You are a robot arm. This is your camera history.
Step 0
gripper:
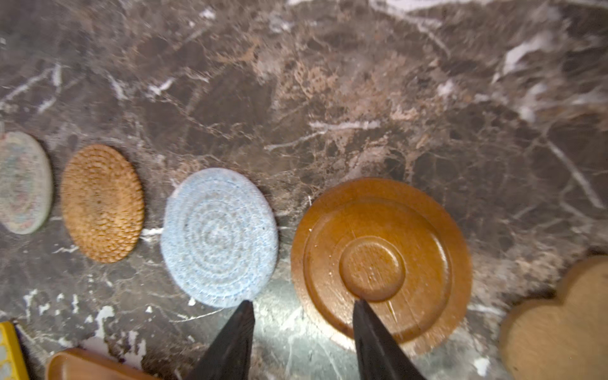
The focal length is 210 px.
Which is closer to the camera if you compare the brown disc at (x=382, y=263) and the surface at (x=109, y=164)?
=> the brown disc at (x=382, y=263)
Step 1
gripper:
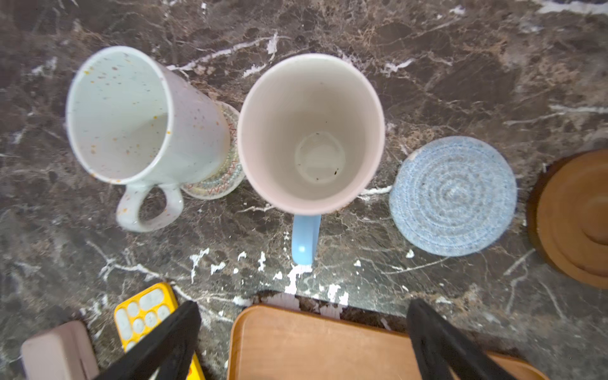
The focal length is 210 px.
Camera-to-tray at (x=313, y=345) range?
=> 0.229 m
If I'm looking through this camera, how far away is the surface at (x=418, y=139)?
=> 0.211 m
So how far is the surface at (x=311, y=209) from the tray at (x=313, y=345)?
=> 0.181 m
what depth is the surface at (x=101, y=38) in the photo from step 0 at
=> 0.197 m
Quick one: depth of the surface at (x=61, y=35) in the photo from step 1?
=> 0.283 m
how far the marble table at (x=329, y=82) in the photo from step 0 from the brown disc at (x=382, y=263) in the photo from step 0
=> 0.118 m
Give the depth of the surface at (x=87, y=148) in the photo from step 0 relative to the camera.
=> 0.204 m
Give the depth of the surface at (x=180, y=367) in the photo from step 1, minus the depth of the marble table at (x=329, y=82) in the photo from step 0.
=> -0.064 m
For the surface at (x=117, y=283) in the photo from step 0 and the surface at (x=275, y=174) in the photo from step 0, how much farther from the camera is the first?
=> 0.052 m
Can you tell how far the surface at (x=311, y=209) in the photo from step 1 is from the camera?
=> 0.122 m
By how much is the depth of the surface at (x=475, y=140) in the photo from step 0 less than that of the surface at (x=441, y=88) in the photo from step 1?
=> 0.081 m
